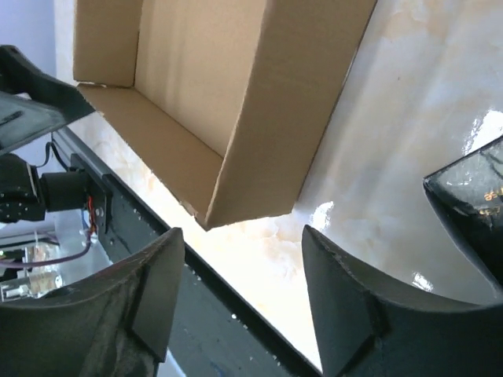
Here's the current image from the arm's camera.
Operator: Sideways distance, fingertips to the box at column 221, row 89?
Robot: Left: 18 millimetres.
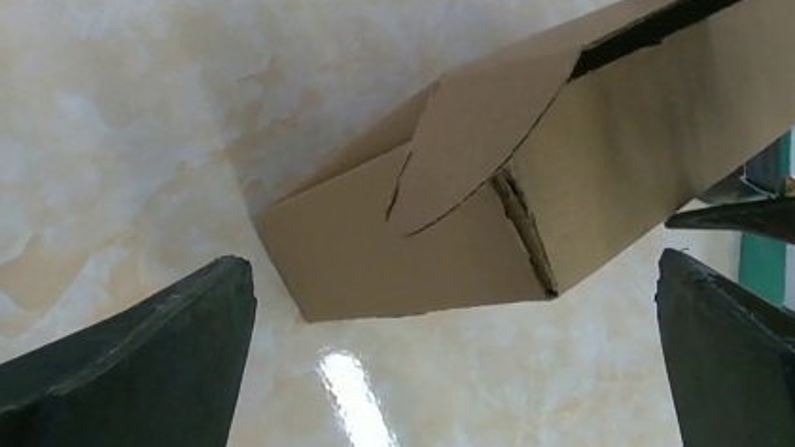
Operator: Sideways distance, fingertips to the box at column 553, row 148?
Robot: Right: 31 millimetres.
